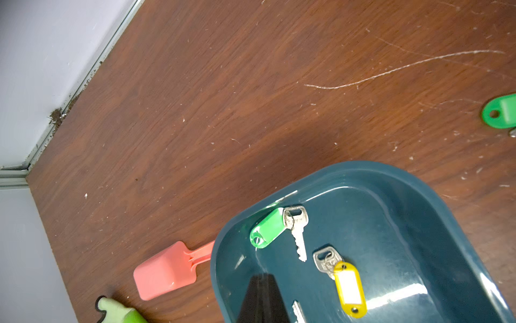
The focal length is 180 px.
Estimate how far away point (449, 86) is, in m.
0.15
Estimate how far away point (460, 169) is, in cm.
14.4
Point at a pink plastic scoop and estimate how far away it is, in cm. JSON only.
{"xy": [165, 273], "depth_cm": 20.9}
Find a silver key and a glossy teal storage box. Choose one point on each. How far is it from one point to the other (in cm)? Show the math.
Silver key: at (325, 265), depth ≈ 17.4 cm
Glossy teal storage box: at (377, 213), depth ≈ 16.0 cm
Gap in the image plane ≈ 6.4 cm
Depth gap = 17.4 - 16.0 = 1.4 cm
Straight-line distance = sqrt(gap in the image plane^2 + depth gap^2) = sqrt(6.4^2 + 1.4^2) = 6.6 cm
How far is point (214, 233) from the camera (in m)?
0.23
